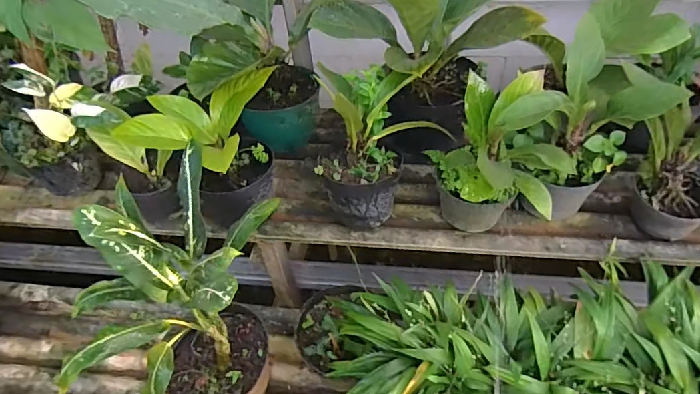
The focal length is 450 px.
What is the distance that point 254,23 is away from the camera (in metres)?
1.104

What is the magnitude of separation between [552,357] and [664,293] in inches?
9.30

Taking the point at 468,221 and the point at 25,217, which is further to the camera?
the point at 25,217

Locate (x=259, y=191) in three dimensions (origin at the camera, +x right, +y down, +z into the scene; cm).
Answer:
(-19.2, -1.1, 96.2)

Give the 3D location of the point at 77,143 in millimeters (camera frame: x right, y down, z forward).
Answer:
(-659, -131, 1107)

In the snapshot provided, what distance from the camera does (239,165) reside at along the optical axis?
1.009m

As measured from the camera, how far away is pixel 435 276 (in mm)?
1222

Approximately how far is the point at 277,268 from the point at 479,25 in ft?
2.507

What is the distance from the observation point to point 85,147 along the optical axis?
1.125 metres

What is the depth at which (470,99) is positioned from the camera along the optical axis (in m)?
0.832

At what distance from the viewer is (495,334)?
0.862m

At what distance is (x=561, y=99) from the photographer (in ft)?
2.561

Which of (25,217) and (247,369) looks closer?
(247,369)

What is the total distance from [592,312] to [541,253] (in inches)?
7.17

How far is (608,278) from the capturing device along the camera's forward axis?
3.017 feet

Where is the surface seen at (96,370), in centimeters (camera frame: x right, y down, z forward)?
(-64.2, 43.8, 117.3)

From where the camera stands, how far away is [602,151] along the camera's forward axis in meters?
0.873

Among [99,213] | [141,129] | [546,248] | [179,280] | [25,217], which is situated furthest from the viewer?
[25,217]

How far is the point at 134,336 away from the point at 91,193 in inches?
23.82

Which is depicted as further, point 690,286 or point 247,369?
point 247,369

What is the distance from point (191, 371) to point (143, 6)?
79.2cm

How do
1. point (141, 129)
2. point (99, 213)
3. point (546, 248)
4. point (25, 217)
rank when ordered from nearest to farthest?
point (99, 213) → point (141, 129) → point (546, 248) → point (25, 217)

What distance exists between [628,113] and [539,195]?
219 mm
